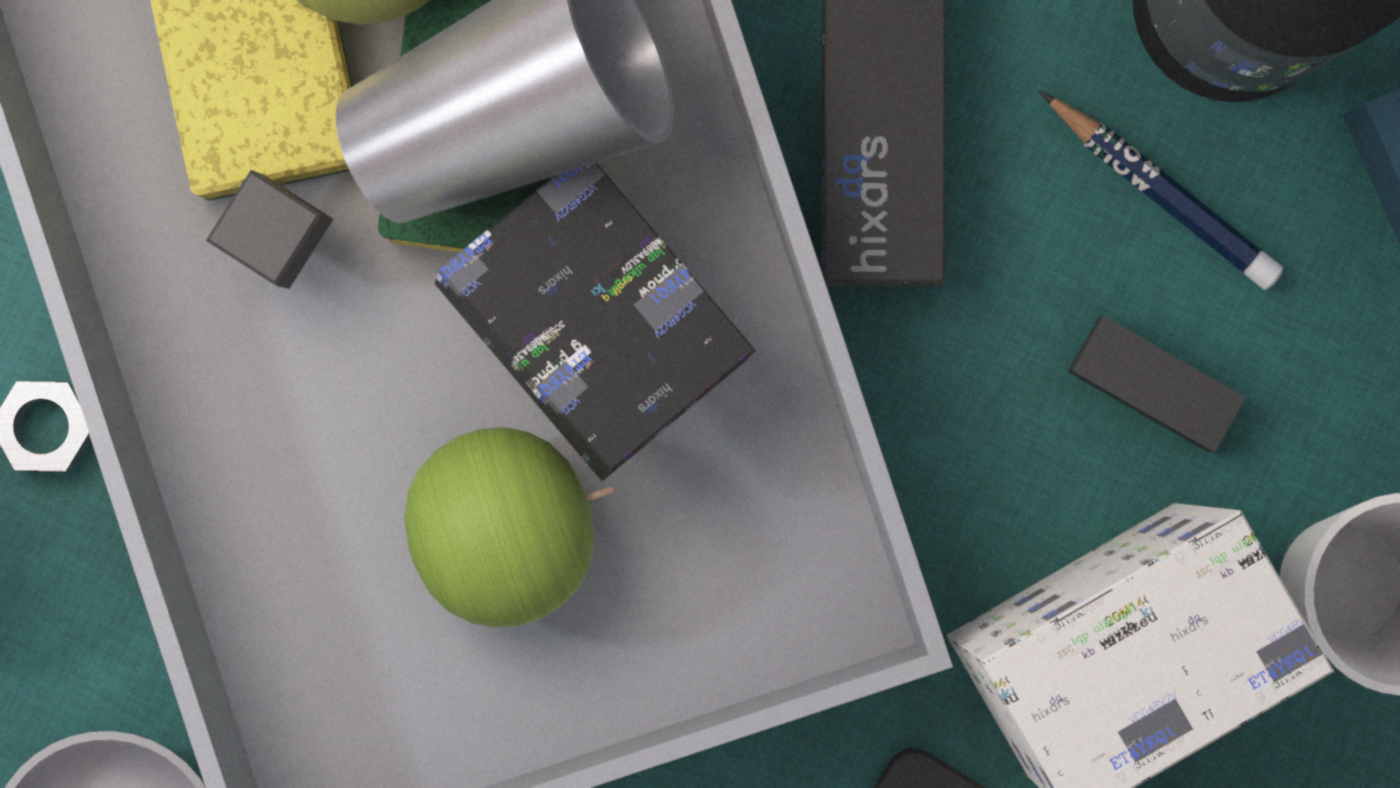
<question>What's the camera depth reading for the nut at pixel (x=16, y=439)? (in cm) Number only.</question>
<answer>130</answer>
<question>What's the distance from my viewpoint to the block at pixel (x=269, y=229)? (in cm) Number only.</question>
<answer>125</answer>
<question>is the camera less than 150 cm away from the box at pixel (x=1141, y=651)
True or false?</question>
<answer>true</answer>
<question>Camera-to-pixel (x=0, y=602) range? (in cm) Number only.</question>
<answer>131</answer>
<question>If I'm looking through this camera, how far away is pixel (x=1253, y=738)? (in cm) Number only.</question>
<answer>131</answer>
<question>How far from the camera would you say pixel (x=698, y=654) is? (in cm) Number only.</question>
<answer>131</answer>
<question>Range to pixel (x=614, y=209)? (in cm) Number only.</question>
<answer>124</answer>
<question>I want to know how far pixel (x=252, y=183) is from the camera. (in cm) Number only.</question>
<answer>125</answer>
